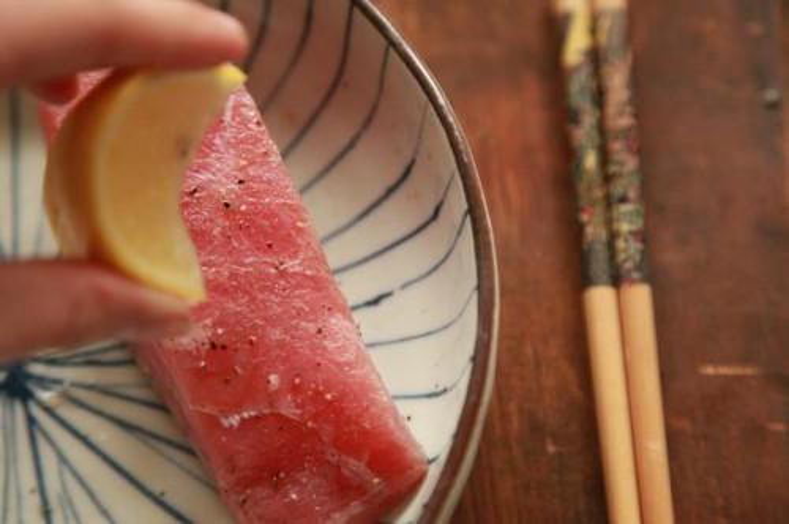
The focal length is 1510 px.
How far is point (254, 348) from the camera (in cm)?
41.5
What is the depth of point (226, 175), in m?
0.44
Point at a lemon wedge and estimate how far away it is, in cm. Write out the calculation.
Pixel: (136, 172)
Edges: (111, 264), (161, 71)
Span in the image = √((161 - 111)² + (264 - 71)²) = 199 px
True span ≈ 4.6 cm
Distance = focal length · true span / span in the image = 1510 · 4.6 / 199 = 34.9 cm
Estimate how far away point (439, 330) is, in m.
0.45
